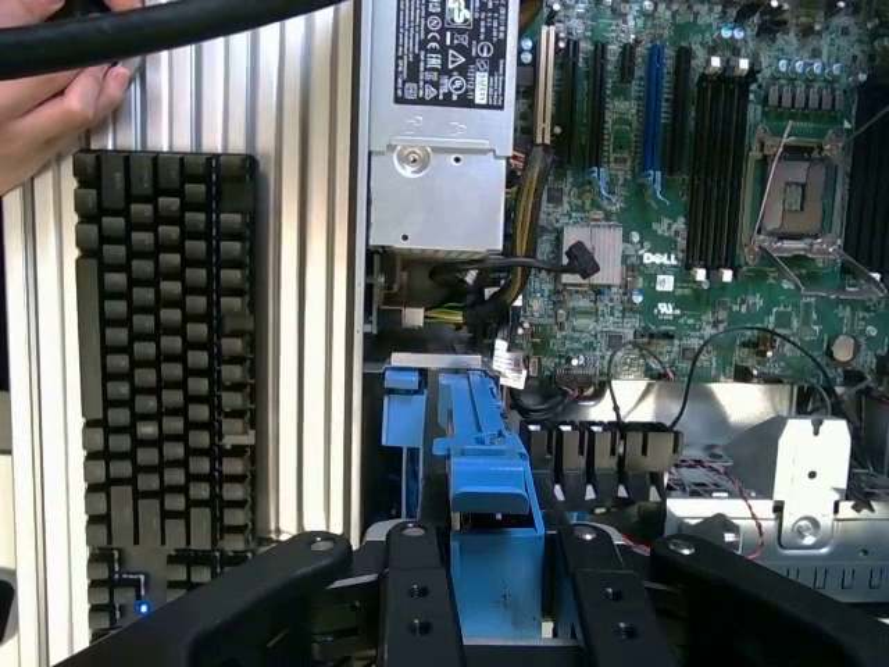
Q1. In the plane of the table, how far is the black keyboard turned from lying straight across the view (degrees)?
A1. 88

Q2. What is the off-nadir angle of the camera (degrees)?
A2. 4

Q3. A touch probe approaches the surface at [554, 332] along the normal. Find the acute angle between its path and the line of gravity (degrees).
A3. 2

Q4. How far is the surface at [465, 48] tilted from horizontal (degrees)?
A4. 2

